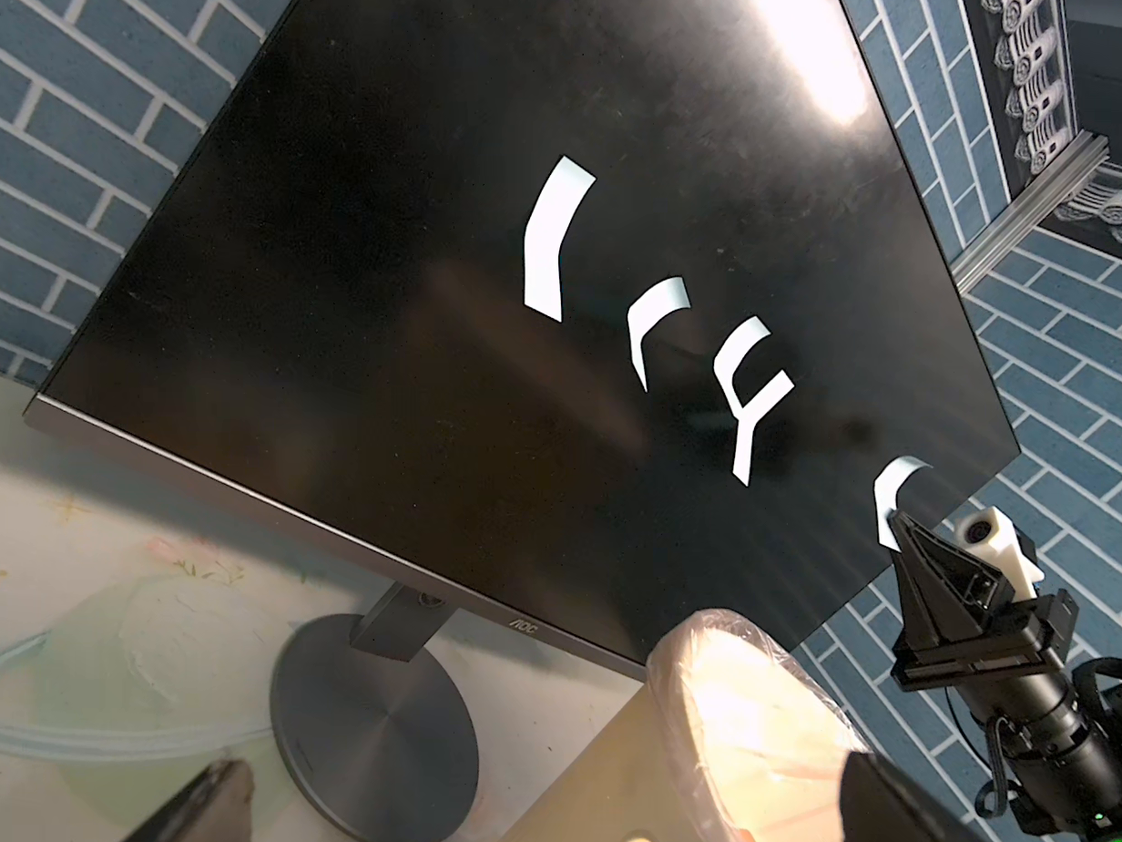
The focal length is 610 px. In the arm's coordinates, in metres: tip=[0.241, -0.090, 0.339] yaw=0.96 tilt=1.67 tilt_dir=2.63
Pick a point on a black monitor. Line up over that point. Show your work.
Black monitor: at (525, 313)
Going straight down, the gripper lands: below the picture
Gap right in the picture ≈ -0.025 m
Gap up in the picture ≈ 0.231 m
Picture right, in the arm's axes = (cos(yaw), sin(yaw)) = (cos(0.96), sin(0.96)) = (0.574, 0.819)
Picture up, in the arm's axes = (-sin(yaw), cos(yaw)) = (-0.819, 0.574)
Move = gap right × picture right + gap up × picture up = -0.025 × (0.574, 0.819) + 0.231 × (-0.819, 0.574) = (-0.204, 0.112) m
Goal = tip + move = (0.241, -0.090) + (-0.204, 0.112) = (0.037, 0.022) m
Distance to move = √((-0.204)² + 0.112²) = 0.233 m
Lined up to begin with (within 0.02 m)? 0.233 ≥ 0.02, so no
